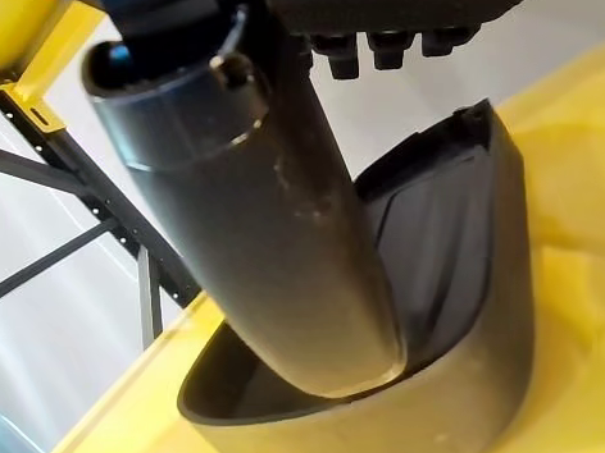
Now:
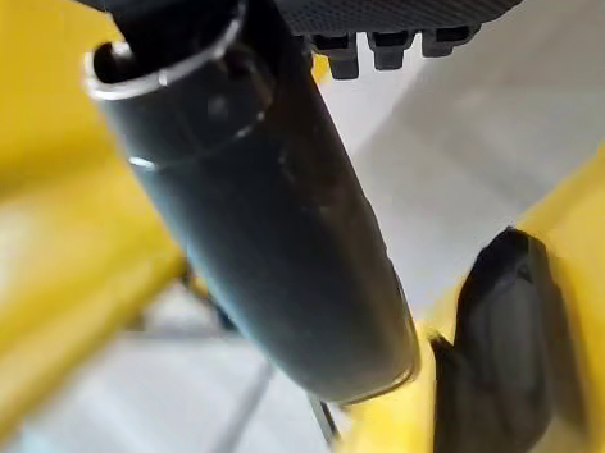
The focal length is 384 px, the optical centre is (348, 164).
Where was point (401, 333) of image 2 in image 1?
on the gripper
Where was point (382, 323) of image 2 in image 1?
on the gripper
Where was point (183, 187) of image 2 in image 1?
on the gripper
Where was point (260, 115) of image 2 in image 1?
on the gripper
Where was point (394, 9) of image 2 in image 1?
on the gripper
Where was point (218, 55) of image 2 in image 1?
on the gripper
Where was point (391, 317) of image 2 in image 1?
on the gripper
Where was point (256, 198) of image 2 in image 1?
on the gripper
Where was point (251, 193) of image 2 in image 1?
on the gripper
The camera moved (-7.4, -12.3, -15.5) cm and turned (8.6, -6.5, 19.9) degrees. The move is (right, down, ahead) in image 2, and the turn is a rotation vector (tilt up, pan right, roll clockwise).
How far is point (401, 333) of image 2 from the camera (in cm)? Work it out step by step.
Same point in image 1: it moves with the camera, so can't triangulate
Depth ≈ 9.2 cm
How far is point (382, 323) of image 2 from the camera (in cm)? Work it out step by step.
Same point in image 1: it moves with the camera, so can't triangulate
Depth ≈ 8.6 cm
